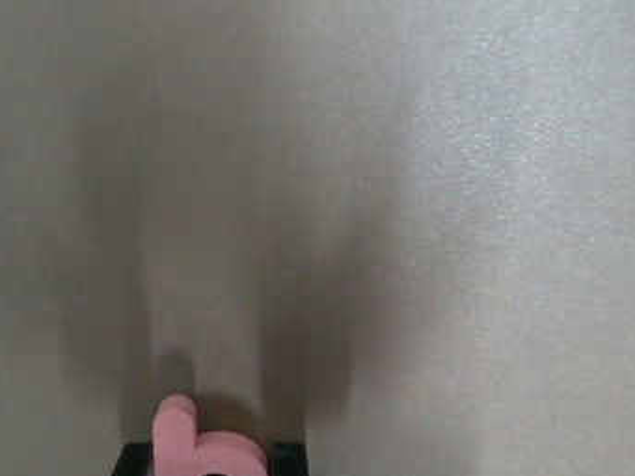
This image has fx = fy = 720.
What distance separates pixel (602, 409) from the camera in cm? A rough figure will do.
around 16 cm
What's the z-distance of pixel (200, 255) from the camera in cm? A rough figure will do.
around 15 cm
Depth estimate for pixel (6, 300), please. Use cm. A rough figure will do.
around 15 cm
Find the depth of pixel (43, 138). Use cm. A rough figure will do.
around 15 cm
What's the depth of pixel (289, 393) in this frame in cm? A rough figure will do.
around 16 cm
